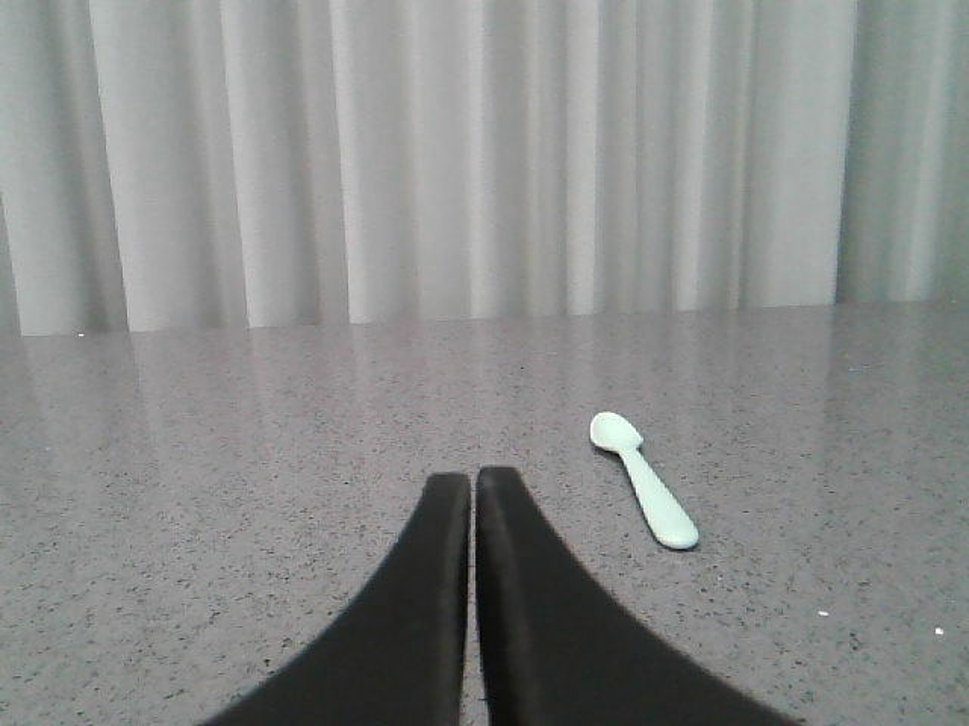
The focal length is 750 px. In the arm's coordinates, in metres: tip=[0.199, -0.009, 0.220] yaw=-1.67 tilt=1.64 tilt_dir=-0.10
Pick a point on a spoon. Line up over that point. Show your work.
Spoon: at (647, 478)
Where the gripper would land: below the image
Offset right in the image ≈ 0.103 m
Offset up in the image ≈ 0.281 m
Image right, in the arm's axes = (cos(yaw), sin(yaw)) = (cos(-1.67), sin(-1.67)) = (-0.099, -0.995)
Image up, in the arm's axes = (-sin(yaw), cos(yaw)) = (0.995, -0.099)
Move = offset right × image right + offset up × image up = 0.103 × (-0.099, -0.995) + 0.281 × (0.995, -0.099) = (0.269, -0.130) m
New position = tip + move = (0.199, -0.009) + (0.269, -0.130) = (0.468, -0.139) m
Distance to move = √(0.269² + (-0.130)²) = 0.299 m
Lined up to begin with (within 0.02 m)? 0.299 ≥ 0.02, so no
